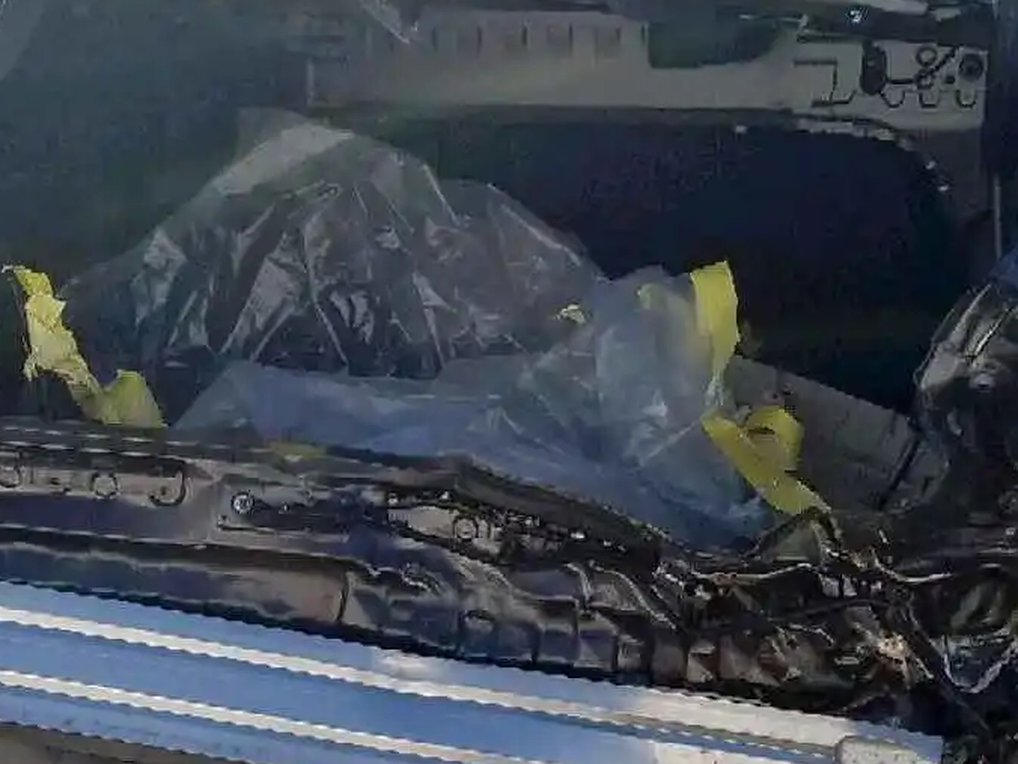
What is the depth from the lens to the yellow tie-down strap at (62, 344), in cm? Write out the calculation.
Edges: (6, 266), (161, 428)
Physical size across the view ≈ 33.4 cm
Size in pixels = sqrt((161 - 6)^2 + (428 - 266)^2) = 224 px
Focal length ≈ 1790 px
Depth = focal length * physical size / size in pixels = 1790 * 33.4 / 224 = 266.9 cm
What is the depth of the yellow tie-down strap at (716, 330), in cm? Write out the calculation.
Edges: (688, 272), (797, 516)
Physical size across the view ≈ 37.9 cm
Size in pixels = sqrt((797 - 688)^2 + (516 - 272)^2) = 267 px
Depth = focal length * physical size / size in pixels = 1790 * 37.9 / 267 = 254.1 cm
